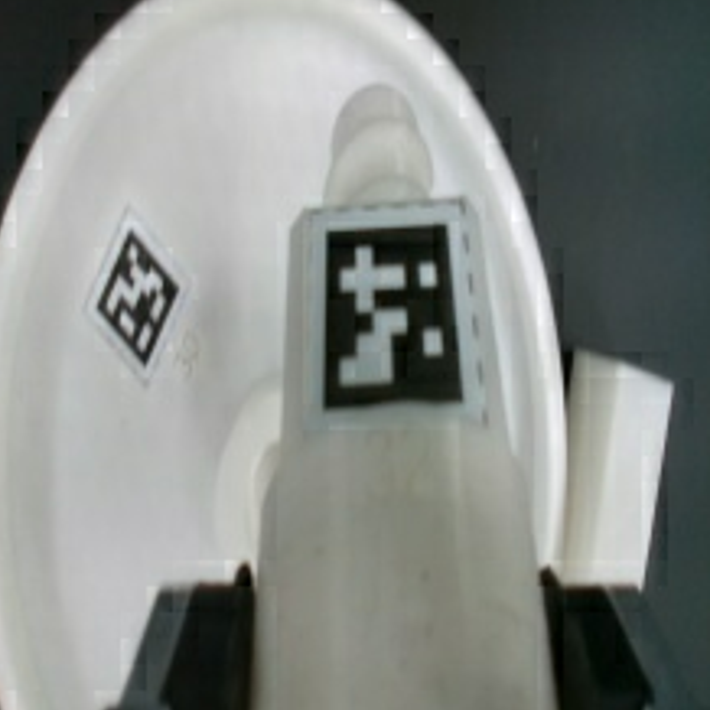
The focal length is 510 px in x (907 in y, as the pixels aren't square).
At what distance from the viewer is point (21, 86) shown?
0.575ft

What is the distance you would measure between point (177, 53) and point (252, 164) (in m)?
0.033

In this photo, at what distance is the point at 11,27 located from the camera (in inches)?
6.86

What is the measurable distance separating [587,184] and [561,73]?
0.026m

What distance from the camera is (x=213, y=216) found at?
18.1 cm

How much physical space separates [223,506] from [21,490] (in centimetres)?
6.5

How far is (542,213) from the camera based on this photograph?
0.197 metres

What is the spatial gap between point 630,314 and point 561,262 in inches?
1.23

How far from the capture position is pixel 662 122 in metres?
0.202

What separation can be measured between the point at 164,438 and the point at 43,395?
40mm

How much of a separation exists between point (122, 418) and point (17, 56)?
7.7 centimetres

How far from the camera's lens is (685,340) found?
0.206m

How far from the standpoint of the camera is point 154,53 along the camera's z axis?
0.177 metres

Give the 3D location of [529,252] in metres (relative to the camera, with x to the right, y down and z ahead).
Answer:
(0.061, -0.020, 0.178)

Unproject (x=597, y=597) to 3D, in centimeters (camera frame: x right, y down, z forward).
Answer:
(3.8, 2.2, 8.1)

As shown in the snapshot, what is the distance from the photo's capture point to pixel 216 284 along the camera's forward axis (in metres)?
0.182

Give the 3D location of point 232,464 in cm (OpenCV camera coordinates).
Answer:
(-4.4, 2.2, 18.5)

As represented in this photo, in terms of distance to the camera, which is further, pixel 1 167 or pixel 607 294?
pixel 607 294

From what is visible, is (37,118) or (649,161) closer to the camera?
(37,118)

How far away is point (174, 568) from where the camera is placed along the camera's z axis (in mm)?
184
